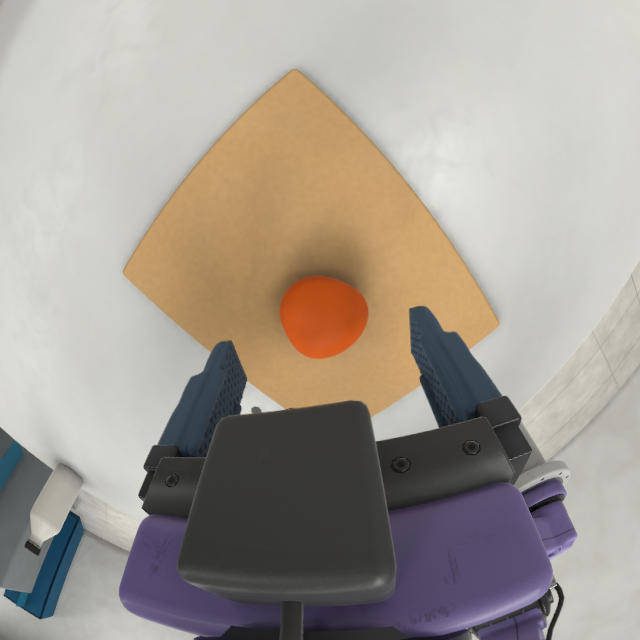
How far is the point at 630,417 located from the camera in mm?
1398

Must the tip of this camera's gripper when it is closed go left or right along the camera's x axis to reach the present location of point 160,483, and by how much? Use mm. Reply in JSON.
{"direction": "left", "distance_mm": 46}

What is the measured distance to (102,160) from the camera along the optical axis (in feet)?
0.581

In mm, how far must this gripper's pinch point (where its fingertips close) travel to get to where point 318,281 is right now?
55

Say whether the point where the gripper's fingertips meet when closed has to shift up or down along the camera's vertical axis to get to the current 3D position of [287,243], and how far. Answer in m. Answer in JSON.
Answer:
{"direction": "up", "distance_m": 0.070}

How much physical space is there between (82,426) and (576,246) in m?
0.687

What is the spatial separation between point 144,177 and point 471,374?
254mm

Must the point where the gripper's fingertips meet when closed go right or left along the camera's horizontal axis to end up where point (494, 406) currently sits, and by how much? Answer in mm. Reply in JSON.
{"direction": "right", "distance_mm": 52}

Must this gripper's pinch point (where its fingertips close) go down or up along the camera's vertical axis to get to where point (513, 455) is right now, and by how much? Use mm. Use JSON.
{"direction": "down", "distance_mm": 23}

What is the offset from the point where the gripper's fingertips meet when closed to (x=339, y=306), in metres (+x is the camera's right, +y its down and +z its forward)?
(0.011, -0.023, 0.027)

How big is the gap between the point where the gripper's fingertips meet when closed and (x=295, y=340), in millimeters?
41

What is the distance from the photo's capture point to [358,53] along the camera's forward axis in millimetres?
150

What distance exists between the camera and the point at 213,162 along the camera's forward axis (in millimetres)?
181

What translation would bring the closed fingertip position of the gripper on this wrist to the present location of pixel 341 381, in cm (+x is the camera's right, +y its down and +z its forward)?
(1.9, 4.3, 11.4)

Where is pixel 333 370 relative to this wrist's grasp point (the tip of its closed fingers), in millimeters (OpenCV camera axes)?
(11, 32, 108)

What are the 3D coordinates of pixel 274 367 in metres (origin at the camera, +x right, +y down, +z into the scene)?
(-0.041, 0.043, 0.264)

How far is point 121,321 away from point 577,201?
0.466 metres

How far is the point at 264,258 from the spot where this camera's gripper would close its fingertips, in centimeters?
9.5

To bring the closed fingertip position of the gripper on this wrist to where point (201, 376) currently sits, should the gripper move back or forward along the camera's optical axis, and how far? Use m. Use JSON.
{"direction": "back", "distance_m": 0.031}

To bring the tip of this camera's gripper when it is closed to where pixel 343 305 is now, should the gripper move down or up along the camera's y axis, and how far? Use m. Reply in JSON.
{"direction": "up", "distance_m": 0.023}
